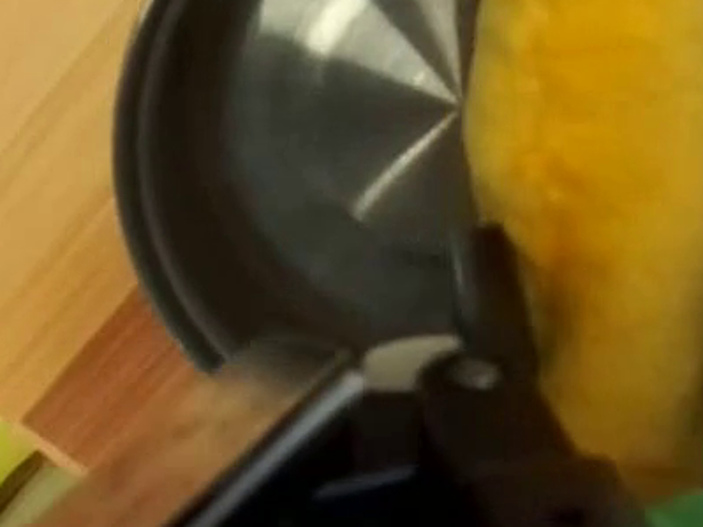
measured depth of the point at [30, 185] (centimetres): 20.6
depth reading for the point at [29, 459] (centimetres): 31.9
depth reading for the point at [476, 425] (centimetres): 11.8
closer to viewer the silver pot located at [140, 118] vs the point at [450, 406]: point at [450, 406]
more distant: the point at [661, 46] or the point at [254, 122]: point at [254, 122]
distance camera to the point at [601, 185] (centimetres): 15.1
